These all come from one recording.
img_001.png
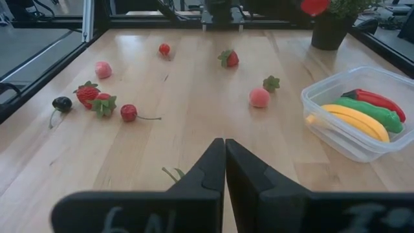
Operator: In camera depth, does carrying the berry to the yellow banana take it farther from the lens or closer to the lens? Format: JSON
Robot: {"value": "closer"}
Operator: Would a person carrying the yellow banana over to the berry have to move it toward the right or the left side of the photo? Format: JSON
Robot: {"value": "left"}
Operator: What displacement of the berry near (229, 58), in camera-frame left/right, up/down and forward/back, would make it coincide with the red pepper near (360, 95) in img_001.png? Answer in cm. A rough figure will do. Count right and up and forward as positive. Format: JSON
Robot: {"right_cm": 19, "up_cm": -9, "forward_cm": -12}
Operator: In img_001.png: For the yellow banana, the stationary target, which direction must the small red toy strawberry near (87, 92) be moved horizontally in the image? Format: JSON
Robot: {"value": "right"}
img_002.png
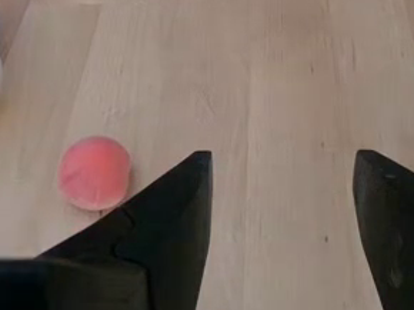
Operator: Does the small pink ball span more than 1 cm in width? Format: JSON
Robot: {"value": true}
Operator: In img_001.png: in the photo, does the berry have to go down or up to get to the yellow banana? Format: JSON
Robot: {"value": "down"}
